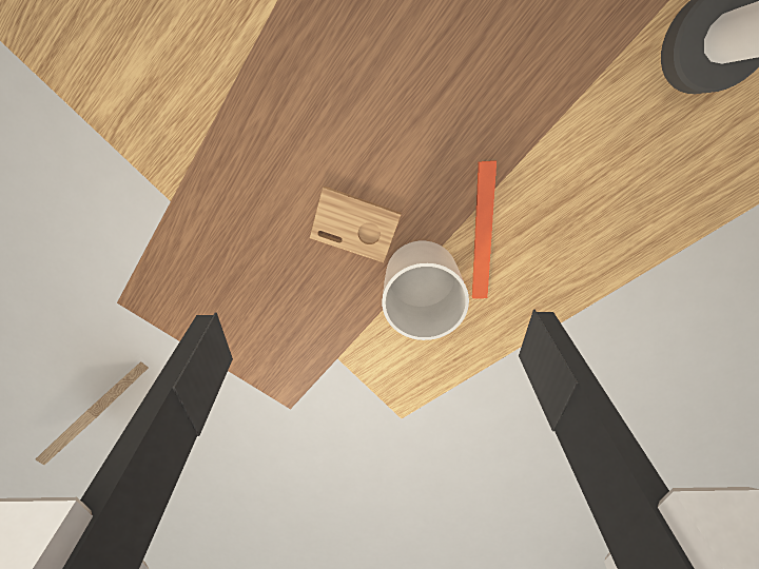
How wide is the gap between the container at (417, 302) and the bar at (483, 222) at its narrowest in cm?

Approximately 2 centimetres.

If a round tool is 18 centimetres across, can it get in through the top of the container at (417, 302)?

No.

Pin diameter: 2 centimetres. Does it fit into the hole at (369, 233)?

Yes.

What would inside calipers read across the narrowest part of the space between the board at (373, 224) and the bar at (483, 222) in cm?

Approximately 9 centimetres.

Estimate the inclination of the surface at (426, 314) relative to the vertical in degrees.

Approximately 1°.

